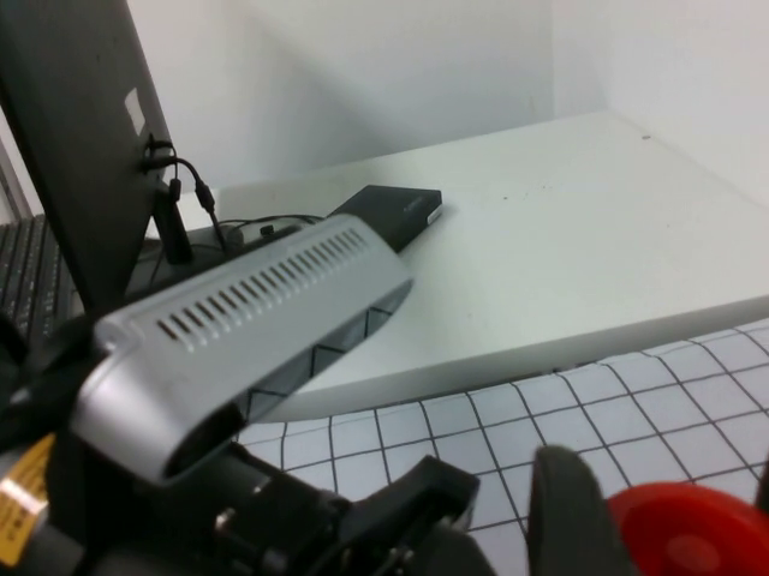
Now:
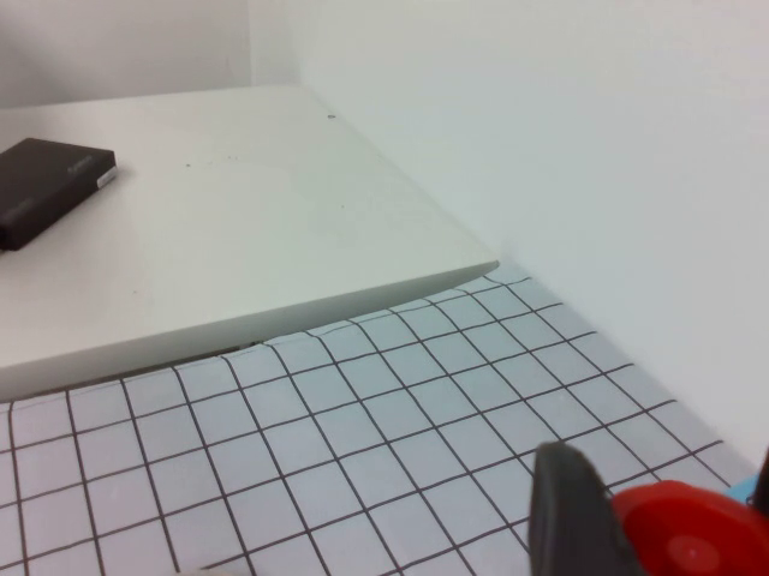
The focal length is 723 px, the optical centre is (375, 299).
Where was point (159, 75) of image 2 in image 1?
[469, 119]
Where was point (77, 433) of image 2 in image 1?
[434, 438]
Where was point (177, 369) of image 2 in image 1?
[516, 384]
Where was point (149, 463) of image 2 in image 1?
[501, 469]
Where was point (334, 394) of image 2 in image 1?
[681, 414]
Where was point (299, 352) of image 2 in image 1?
[639, 371]
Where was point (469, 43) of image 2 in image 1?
out of view
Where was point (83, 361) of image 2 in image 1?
[430, 376]
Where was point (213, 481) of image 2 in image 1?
hidden
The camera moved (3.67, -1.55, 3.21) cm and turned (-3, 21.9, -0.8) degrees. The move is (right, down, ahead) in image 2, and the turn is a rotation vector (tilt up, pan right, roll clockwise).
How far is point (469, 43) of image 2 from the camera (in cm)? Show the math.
Match in image 1: out of view, so can't triangulate
Depth by eye ≈ 69.3 cm
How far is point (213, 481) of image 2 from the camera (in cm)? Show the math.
Match in image 1: hidden, so can't triangulate
Depth by eye ≈ 46.4 cm
